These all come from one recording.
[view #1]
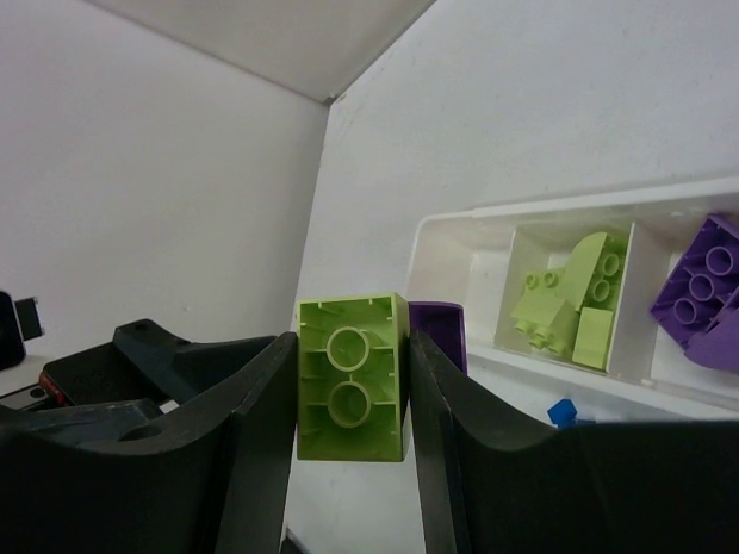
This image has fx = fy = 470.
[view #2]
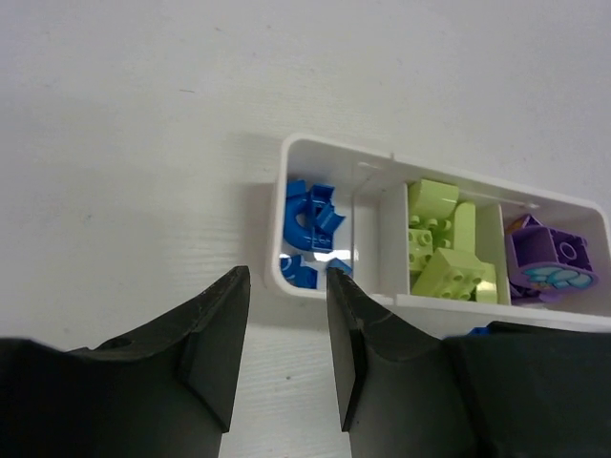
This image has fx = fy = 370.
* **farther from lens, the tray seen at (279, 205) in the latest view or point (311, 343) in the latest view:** Point (311, 343) in the latest view.
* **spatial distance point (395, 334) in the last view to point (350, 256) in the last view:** 200 mm.
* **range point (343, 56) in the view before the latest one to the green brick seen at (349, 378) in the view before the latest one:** 765 mm.
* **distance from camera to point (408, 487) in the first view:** 427 mm.
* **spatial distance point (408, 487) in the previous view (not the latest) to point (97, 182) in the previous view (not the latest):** 661 mm.
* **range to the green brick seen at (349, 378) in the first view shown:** 134 mm.
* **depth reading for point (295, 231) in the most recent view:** 254 mm.
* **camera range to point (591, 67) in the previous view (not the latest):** 346 mm.
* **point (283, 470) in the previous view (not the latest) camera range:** 111 mm.
